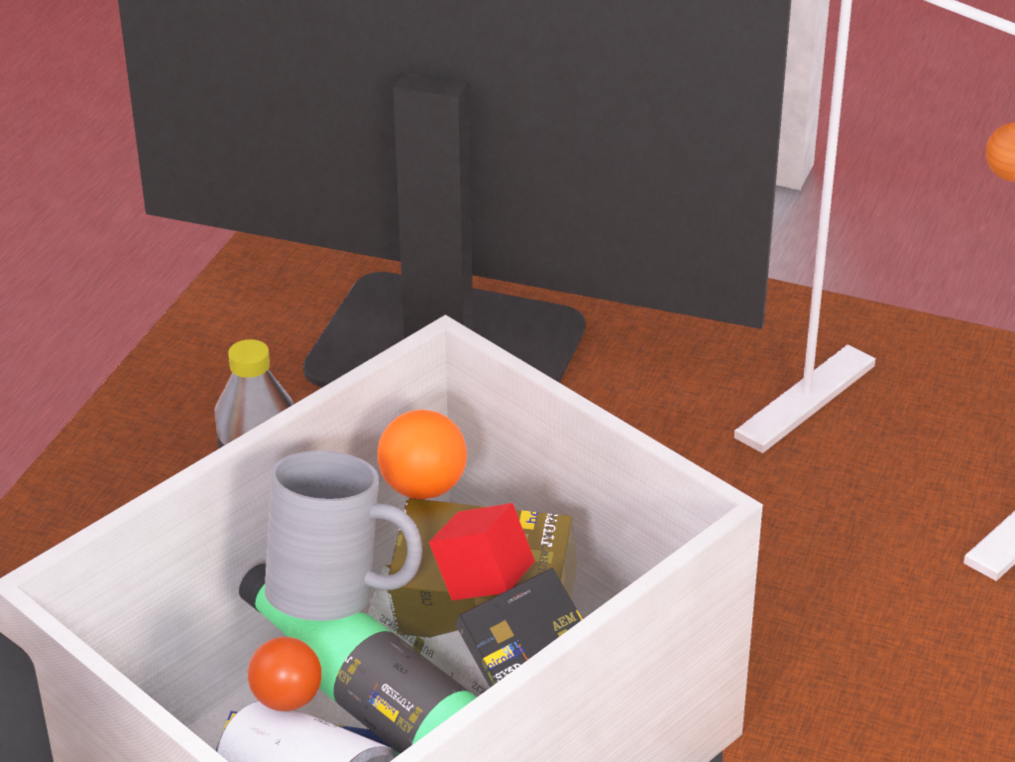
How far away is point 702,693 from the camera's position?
1.484 meters

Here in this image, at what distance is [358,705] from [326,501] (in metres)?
0.138

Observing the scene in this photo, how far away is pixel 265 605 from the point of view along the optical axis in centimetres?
149.7

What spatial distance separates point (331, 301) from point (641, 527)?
0.557 meters

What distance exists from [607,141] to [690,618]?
0.466 metres

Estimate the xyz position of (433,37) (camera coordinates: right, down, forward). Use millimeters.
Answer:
(-59, -273, 1724)

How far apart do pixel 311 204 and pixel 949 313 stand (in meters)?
1.496

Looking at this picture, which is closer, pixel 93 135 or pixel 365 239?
pixel 365 239

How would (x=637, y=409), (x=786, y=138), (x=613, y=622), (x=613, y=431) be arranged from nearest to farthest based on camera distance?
(x=613, y=622), (x=613, y=431), (x=637, y=409), (x=786, y=138)

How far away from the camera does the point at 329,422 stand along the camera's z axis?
153.0cm

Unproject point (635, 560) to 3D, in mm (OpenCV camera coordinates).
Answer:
(91, 127, 1539)

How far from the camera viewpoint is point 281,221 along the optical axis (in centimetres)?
188.8

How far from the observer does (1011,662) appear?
5.303 ft

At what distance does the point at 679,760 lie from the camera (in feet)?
4.938

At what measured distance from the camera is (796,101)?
3.283 meters

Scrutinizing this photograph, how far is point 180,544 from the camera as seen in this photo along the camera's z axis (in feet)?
4.825

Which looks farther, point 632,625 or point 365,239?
point 365,239
